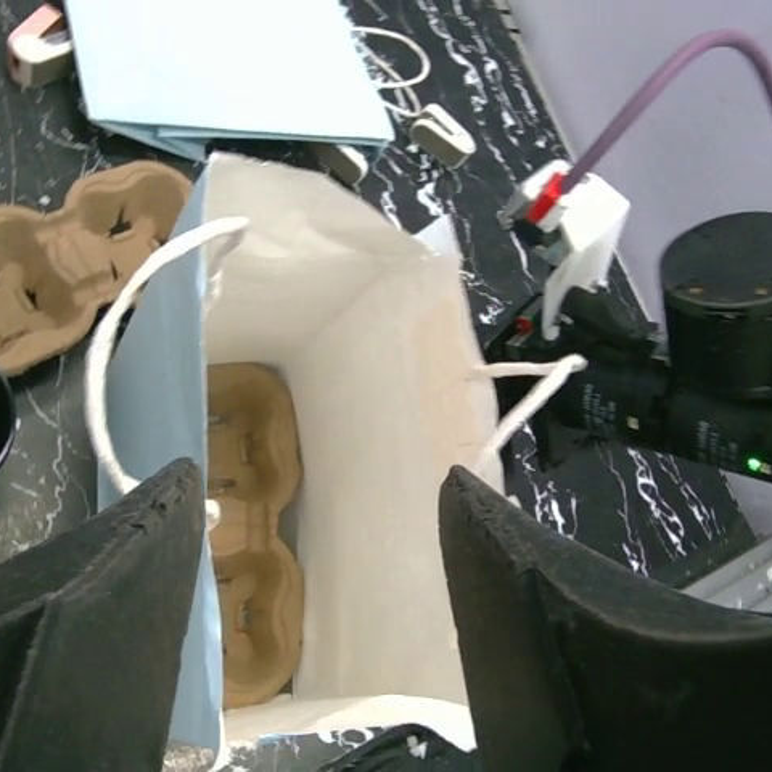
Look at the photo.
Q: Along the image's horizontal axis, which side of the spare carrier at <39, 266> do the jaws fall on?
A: right
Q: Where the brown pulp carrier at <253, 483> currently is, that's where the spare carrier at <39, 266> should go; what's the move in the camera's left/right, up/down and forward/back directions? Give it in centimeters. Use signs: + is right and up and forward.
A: 14.2, -14.7, 1.5
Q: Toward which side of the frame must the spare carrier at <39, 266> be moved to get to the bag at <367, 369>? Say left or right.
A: right
